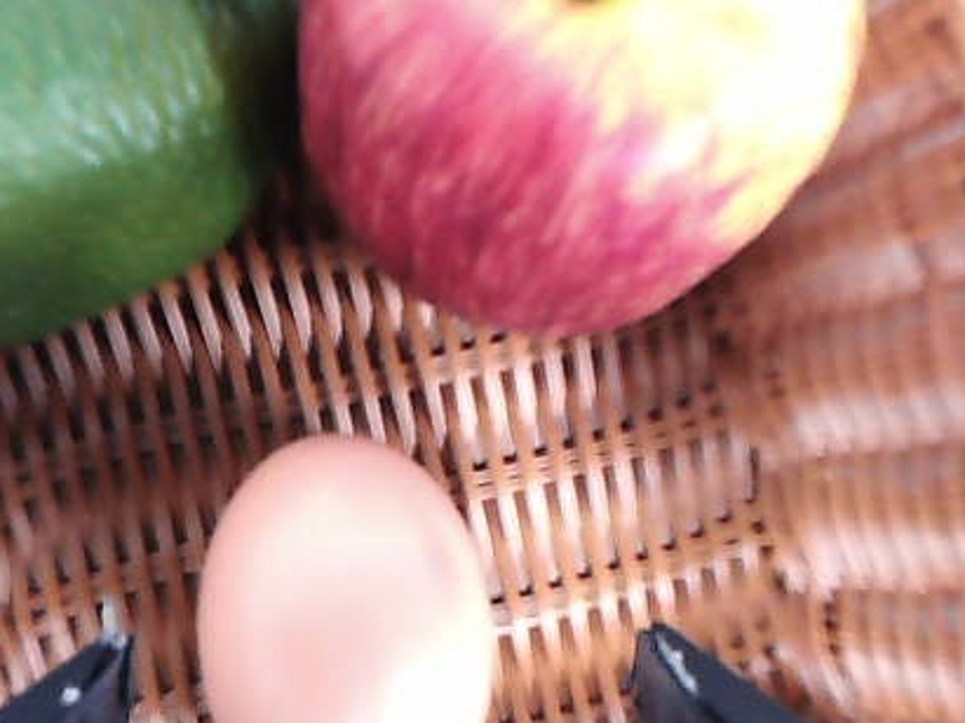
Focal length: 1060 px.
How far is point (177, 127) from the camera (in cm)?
14.1
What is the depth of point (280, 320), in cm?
18.7
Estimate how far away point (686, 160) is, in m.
0.120
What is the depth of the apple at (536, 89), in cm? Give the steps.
Physical span ≈ 6.6 cm
Opposite edges: (301, 89), (851, 89)
Apparent span = 851 − 301 = 550 px
Distance = focal length × physical span ÷ apparent span = 1060 × 6.6 ÷ 550 = 12.7 cm
